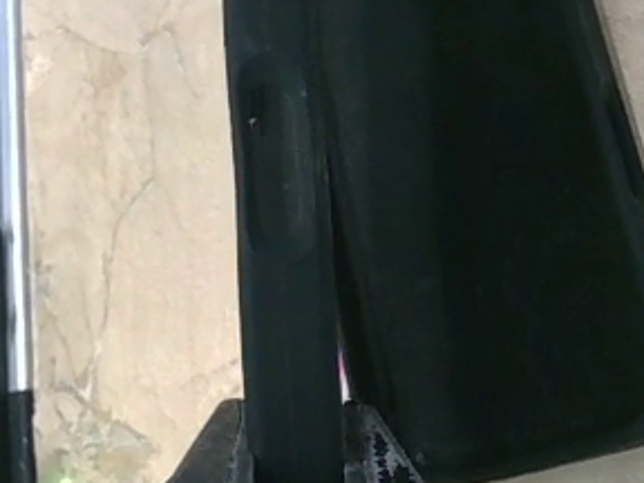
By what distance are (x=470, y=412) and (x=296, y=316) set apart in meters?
0.089

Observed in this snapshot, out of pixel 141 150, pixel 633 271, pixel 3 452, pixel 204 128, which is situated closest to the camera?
pixel 633 271

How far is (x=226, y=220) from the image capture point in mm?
272

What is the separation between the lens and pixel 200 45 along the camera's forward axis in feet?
0.955

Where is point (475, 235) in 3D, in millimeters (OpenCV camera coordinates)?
(32, -1, 206)

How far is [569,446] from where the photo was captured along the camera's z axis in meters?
0.183

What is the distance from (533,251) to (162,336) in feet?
0.434

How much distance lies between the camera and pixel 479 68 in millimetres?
211

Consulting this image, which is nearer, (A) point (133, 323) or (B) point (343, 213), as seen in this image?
(B) point (343, 213)

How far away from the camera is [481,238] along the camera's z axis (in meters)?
0.204

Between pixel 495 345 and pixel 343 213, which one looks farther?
pixel 343 213

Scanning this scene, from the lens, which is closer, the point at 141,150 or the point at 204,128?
the point at 204,128

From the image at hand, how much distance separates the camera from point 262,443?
11.7 centimetres

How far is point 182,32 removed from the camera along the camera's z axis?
0.298 m

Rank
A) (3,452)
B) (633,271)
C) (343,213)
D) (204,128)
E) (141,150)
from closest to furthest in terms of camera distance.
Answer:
(633,271)
(343,213)
(204,128)
(141,150)
(3,452)

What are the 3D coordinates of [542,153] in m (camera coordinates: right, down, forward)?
(0.044, -0.017, 0.197)

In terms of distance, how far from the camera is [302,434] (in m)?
0.117

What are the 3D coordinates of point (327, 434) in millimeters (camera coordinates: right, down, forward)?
(1, 24, 117)

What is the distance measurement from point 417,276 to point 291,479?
0.343 ft

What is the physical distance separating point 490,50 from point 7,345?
218mm

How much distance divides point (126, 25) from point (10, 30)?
80 mm

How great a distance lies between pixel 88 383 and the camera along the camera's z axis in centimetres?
31.3
